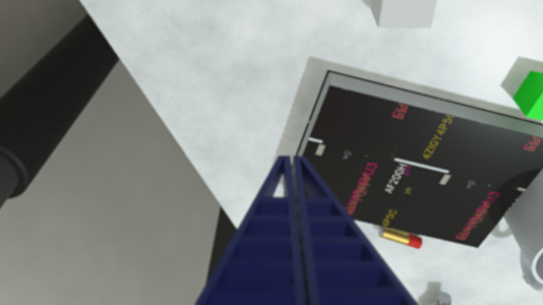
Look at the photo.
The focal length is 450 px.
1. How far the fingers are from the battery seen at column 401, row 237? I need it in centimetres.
Around 44.1 centimetres
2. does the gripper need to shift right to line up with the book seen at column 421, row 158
Yes
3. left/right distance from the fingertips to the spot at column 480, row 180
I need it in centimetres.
20.9 centimetres right
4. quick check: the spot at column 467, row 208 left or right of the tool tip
Right
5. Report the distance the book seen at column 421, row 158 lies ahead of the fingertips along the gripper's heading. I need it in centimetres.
Around 23.4 centimetres
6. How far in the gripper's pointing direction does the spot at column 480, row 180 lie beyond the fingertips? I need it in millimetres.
Around 229 millimetres
